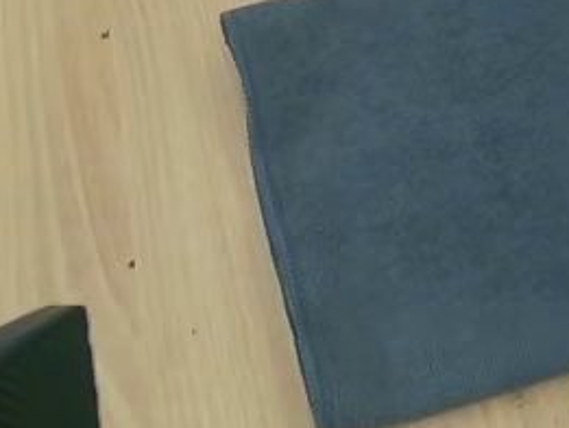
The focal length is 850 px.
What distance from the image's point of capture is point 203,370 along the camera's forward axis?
338mm

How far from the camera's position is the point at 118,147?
386mm

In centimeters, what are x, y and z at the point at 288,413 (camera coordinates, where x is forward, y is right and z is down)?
(32.6, 0.3, 7.3)

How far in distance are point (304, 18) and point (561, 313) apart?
0.180 metres

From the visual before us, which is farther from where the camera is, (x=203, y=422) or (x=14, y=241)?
(x=14, y=241)

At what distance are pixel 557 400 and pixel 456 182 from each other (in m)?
0.094

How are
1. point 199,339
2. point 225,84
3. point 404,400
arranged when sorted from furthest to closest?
point 225,84 → point 199,339 → point 404,400

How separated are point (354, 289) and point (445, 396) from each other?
0.173 ft

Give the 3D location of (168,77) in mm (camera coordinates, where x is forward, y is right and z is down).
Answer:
(400, -52, -63)

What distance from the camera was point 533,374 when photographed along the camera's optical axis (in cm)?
30.9

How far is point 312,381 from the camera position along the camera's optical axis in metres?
0.320

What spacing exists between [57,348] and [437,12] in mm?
309

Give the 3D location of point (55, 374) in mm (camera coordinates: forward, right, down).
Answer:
(117, -29, 20)

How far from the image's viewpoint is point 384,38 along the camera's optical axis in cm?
38.5

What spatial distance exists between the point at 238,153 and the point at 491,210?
113 mm

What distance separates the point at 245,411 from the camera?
0.329 m

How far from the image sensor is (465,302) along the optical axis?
32.3 centimetres

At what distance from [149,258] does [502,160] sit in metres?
0.150

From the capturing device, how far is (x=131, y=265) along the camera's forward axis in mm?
361

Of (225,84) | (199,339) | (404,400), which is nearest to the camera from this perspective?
(404,400)

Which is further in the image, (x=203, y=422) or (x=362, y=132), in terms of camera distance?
(x=362, y=132)

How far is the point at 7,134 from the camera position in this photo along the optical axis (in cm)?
39.6

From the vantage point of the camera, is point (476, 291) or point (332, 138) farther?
point (332, 138)
